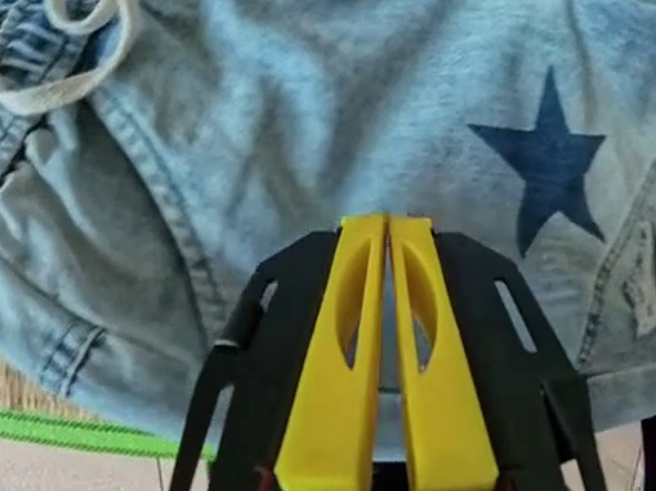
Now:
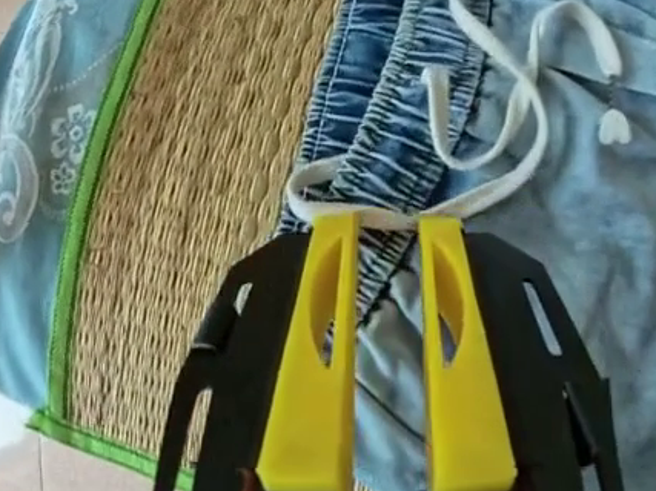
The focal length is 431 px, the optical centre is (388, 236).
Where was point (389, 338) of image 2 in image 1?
[21, 198]
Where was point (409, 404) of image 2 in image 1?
[43, 262]
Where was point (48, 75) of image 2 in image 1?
out of view
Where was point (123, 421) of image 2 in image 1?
out of view
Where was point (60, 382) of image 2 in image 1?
out of view
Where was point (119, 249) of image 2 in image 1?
out of view
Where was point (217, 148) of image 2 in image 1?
out of view
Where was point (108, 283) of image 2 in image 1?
out of view
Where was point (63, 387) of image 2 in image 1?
out of view
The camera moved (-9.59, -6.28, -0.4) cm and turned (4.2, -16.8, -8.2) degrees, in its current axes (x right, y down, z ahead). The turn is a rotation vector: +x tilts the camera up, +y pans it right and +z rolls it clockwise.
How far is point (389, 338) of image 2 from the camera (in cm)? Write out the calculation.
Match in image 1: (21, 198)
Lens distortion: too large to triangulate
Depth by eye: about 17.4 cm
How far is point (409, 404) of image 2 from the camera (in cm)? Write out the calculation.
Match in image 1: (43, 262)
Lens distortion: too large to triangulate
Depth by eye: about 16.7 cm
